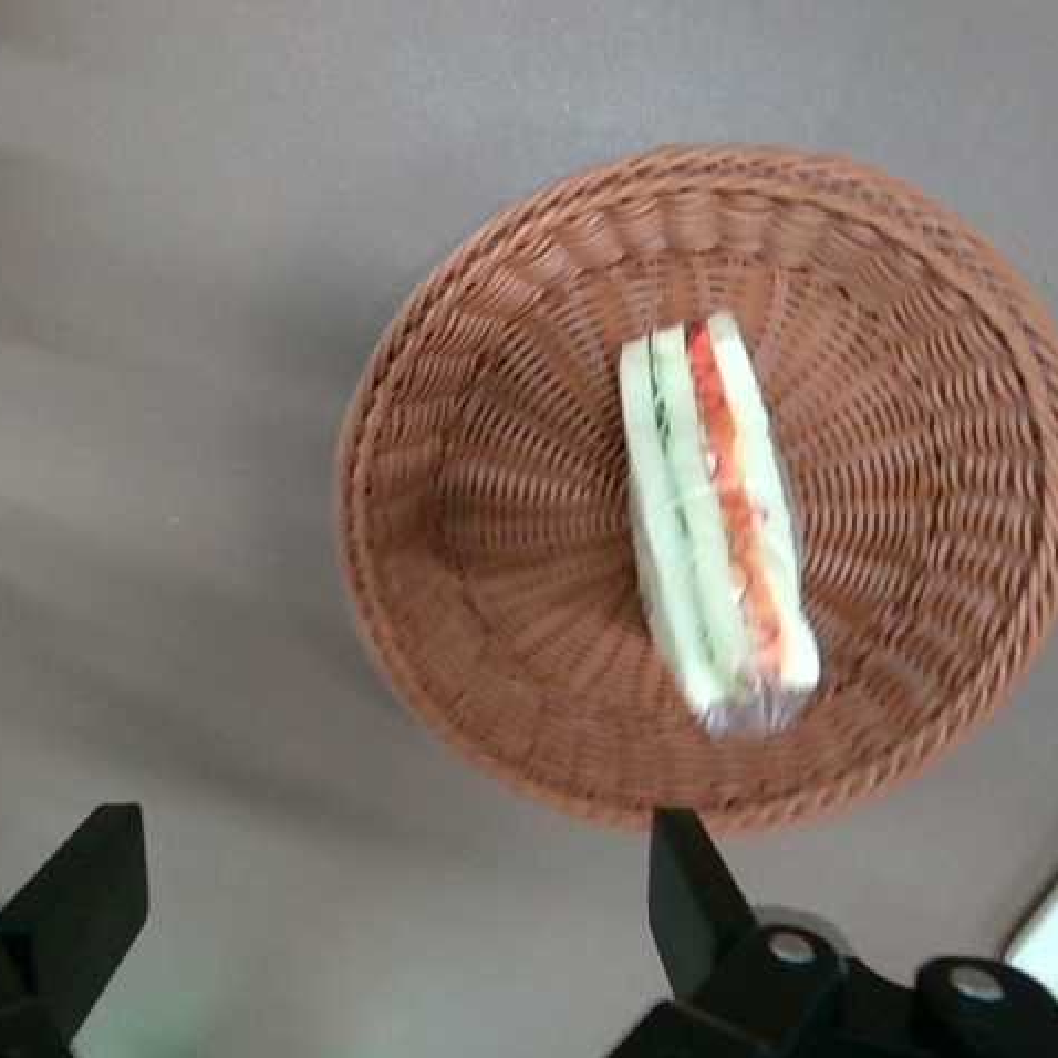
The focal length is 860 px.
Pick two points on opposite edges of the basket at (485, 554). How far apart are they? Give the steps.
Physical span: about 28.6 cm
Edges: (711, 147), (711, 826)
Apparent span = 826 - 147 = 679 px
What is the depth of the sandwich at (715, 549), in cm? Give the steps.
Physical span: about 16.0 cm
Edges: (673, 325), (750, 732)
Apparent span = sqrt((750 - 673)^2 + (732 - 325)^2) = 414 px
Distance = focal length * physical span / apparent span = 860 * 16.0 / 414 = 33.2 cm
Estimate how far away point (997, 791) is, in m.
0.43
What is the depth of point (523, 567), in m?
0.41
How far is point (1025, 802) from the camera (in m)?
0.43
